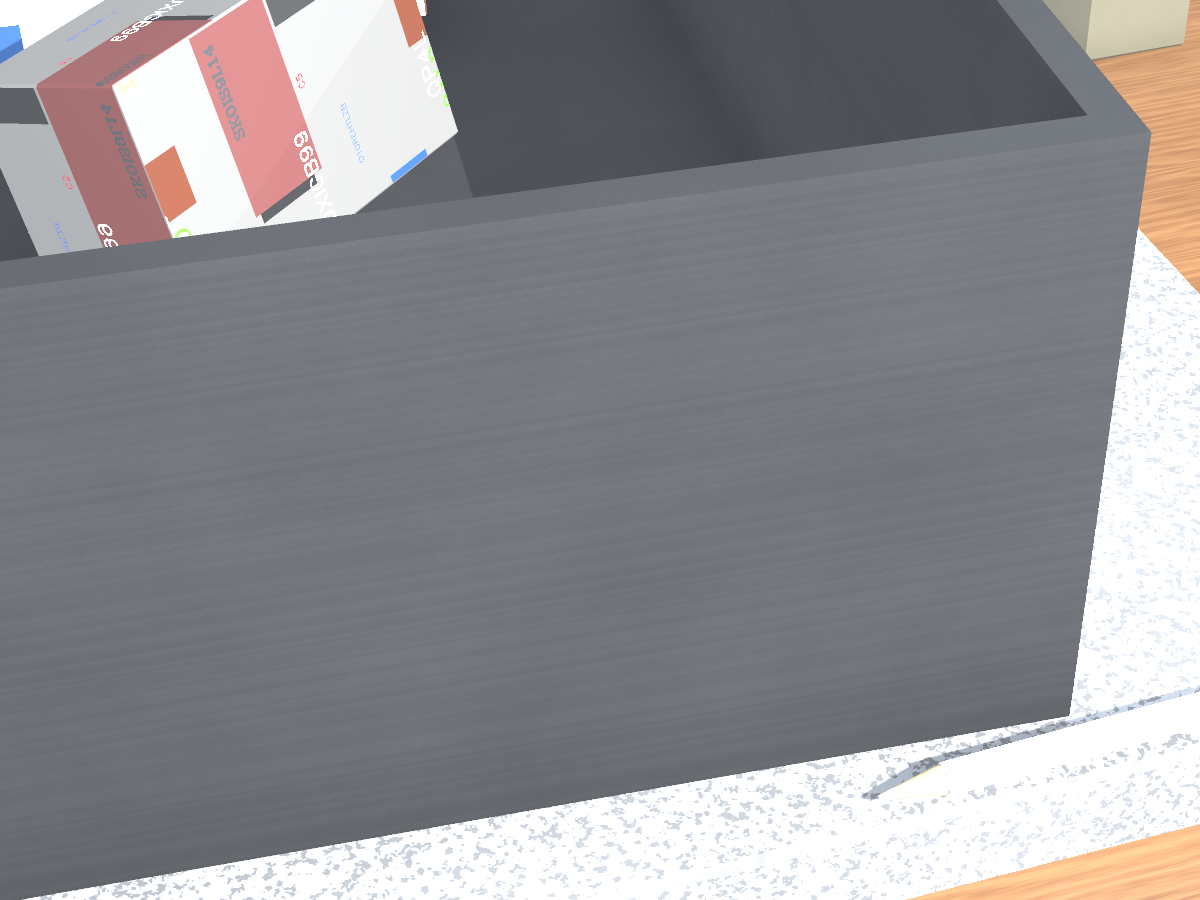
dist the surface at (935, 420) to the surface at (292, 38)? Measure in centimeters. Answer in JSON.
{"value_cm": 25.3}
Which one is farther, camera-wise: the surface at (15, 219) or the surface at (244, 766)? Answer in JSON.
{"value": "surface at (15, 219)"}
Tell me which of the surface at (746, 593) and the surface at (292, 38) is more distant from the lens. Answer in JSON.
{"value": "surface at (292, 38)"}
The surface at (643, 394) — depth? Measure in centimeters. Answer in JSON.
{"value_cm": 47.0}
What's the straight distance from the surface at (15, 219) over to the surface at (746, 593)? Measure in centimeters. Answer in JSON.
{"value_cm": 36.4}
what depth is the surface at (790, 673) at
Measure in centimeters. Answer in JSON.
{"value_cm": 53.0}
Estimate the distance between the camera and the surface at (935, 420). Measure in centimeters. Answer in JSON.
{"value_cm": 49.1}
